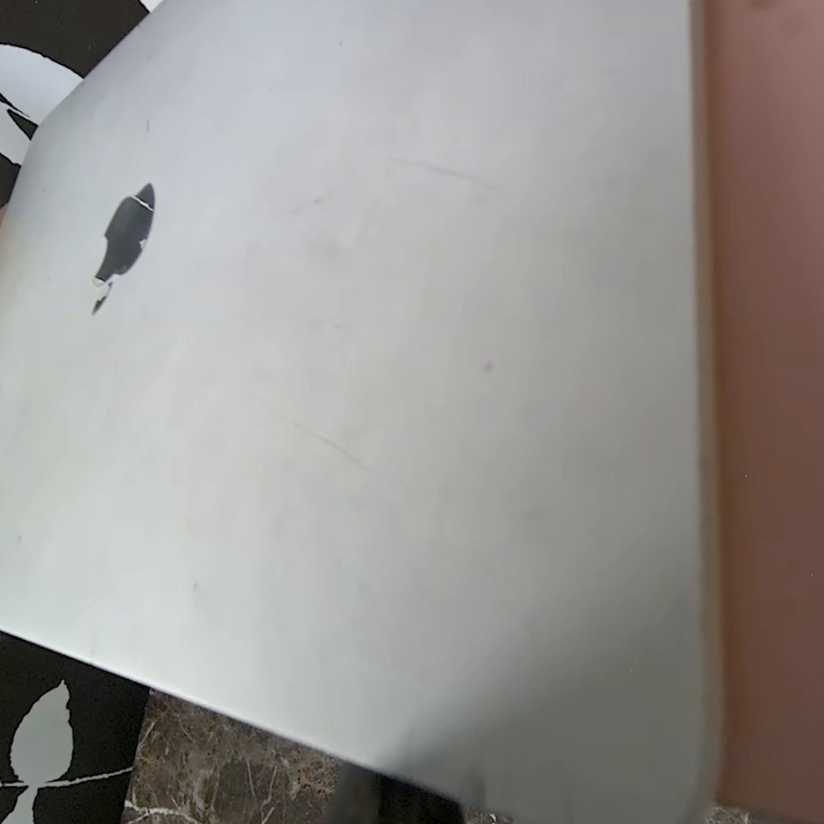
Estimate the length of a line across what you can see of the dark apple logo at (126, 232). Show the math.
Actual size ≈ 4.2 cm
Edge pixels: (95, 312), (146, 184)
Size in the image = sqrt((146 - 95)^2 + (312 - 184)^2) = 138 px
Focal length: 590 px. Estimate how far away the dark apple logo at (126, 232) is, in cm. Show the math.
Distance = focal length * actual size / size in the image = 590 * 4.2 / 138 = 18.0 cm
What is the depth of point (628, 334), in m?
0.073
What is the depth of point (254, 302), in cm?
12.6
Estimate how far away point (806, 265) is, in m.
0.069
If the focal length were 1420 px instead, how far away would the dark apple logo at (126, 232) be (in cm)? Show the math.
Distance = focal length * actual size / size in the image = 1420 * 4.2 / 138 = 43.2 cm
